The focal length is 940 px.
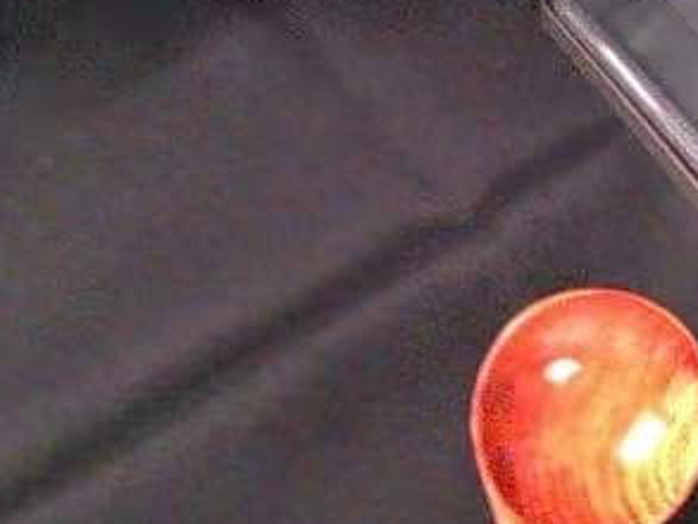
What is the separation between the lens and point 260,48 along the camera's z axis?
33.3cm

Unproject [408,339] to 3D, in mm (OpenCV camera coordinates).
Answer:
(18, 23, 281)

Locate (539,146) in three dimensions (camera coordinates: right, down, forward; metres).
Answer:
(0.062, -0.037, 0.304)

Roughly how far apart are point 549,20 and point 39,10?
0.602 feet

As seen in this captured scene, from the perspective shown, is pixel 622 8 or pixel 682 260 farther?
pixel 622 8

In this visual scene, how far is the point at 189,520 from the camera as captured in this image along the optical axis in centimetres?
26.4

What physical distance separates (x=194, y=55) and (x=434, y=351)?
139 millimetres

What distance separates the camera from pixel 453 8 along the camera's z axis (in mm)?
331

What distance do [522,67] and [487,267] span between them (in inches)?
2.95

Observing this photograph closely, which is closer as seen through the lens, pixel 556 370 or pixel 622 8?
pixel 556 370

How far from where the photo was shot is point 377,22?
0.332 m

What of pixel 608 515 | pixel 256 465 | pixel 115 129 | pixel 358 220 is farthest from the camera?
pixel 115 129

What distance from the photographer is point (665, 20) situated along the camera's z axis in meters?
0.305

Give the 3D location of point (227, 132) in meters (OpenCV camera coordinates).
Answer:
(-0.040, -0.043, 0.320)

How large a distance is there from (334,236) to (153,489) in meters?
0.094

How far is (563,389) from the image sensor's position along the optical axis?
247 mm

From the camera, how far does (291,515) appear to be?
0.856 feet

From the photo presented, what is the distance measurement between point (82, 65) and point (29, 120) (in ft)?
0.088

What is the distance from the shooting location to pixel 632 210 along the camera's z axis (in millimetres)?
289

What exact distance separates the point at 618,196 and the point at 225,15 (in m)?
0.152

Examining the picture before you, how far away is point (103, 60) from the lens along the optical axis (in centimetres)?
33.9

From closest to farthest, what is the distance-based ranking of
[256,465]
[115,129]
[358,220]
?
[256,465], [358,220], [115,129]

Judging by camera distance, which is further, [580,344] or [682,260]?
[682,260]
